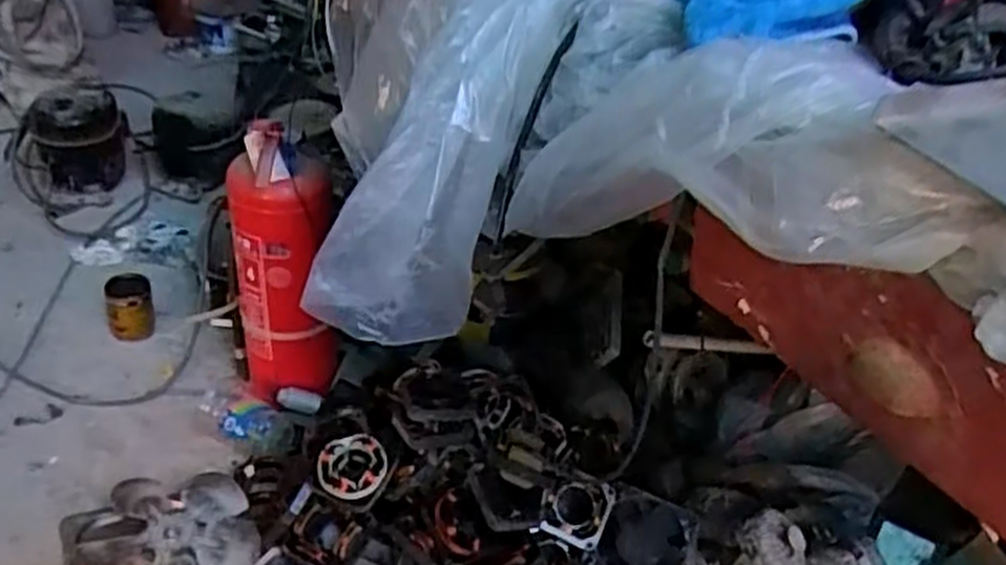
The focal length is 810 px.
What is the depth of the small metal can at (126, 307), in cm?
126.3
